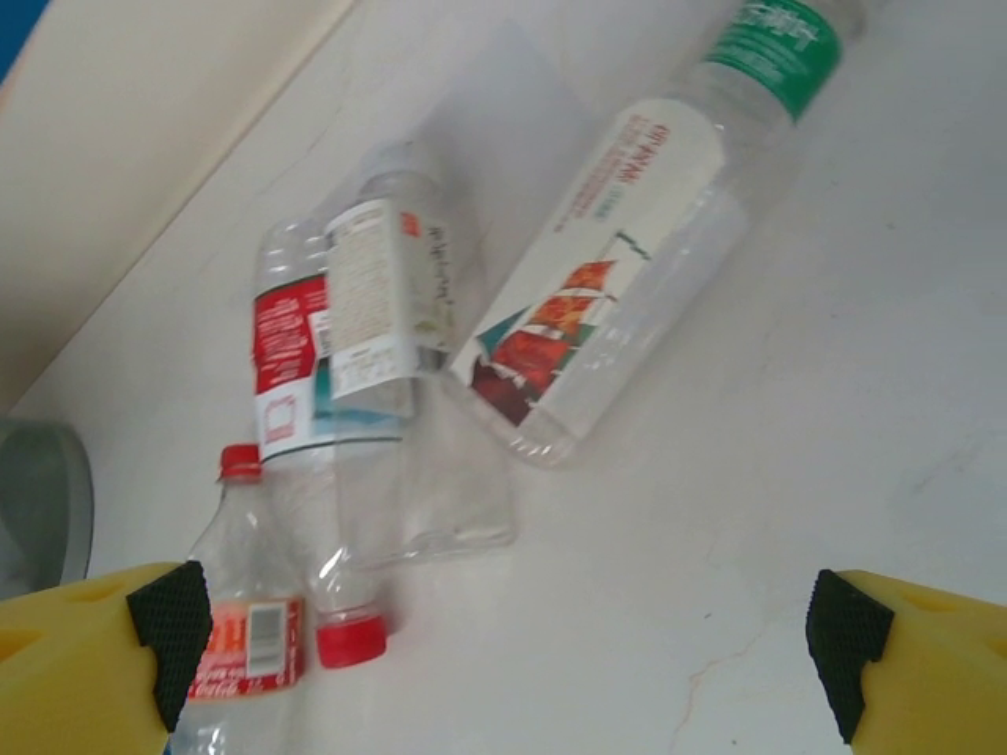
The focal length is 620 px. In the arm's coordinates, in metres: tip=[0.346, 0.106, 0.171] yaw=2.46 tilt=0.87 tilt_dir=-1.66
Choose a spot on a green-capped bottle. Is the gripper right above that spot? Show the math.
Green-capped bottle: pixel (630, 236)
Spot straight below the gripper: (751, 552)
Error right in the picture ~ -0.015 m
Error up in the picture ~ 0.101 m
Picture right, in the arm's axes = (cos(yaw), sin(yaw)) = (cos(2.46), sin(2.46)) = (-0.777, 0.630)
Picture up, in the arm's axes = (-sin(yaw), cos(yaw)) = (-0.630, -0.777)
Move = error right * picture right + error up * picture up = -0.015 * (-0.777, 0.630) + 0.101 * (-0.630, -0.777) = (-0.052, -0.088) m
Goal = tip + move = (0.346, 0.106) + (-0.052, -0.088) = (0.294, 0.018) m
Length of the move = sqrt((-0.052)**2 + (-0.088)**2) = 0.102 m
Lined up (within 0.02 m)? 0.102 >= 0.02, so no
